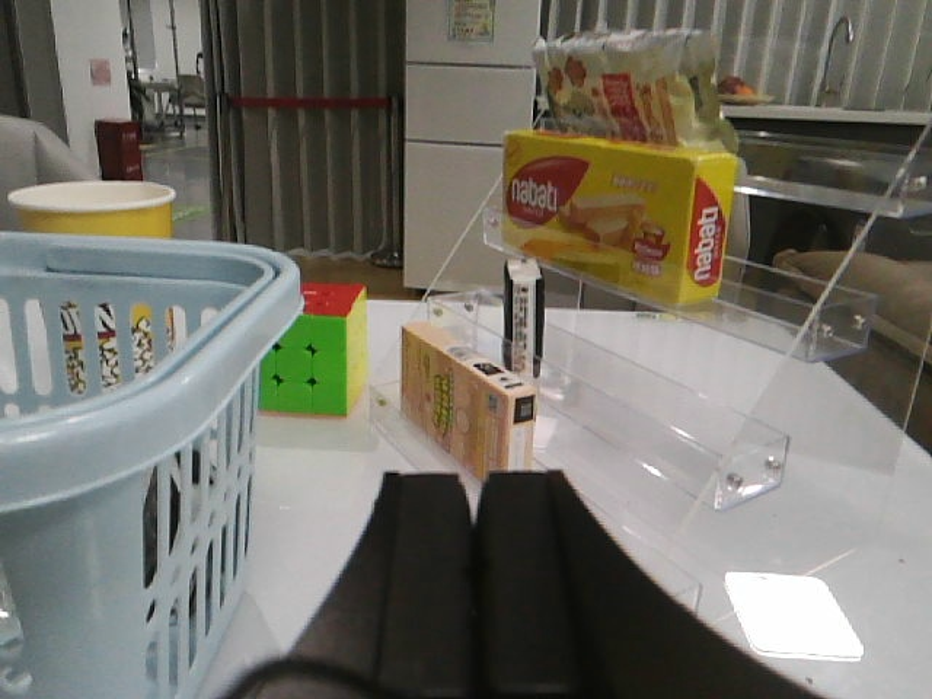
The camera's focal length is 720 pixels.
Compared with the left side of the image, does the right side show less or more of the basket at pixel x=127, y=469?
Answer:
Less.
Should the camera pan left to bring the orange carton at pixel x=629, y=214 to the centre of the shot?
Answer:
No.
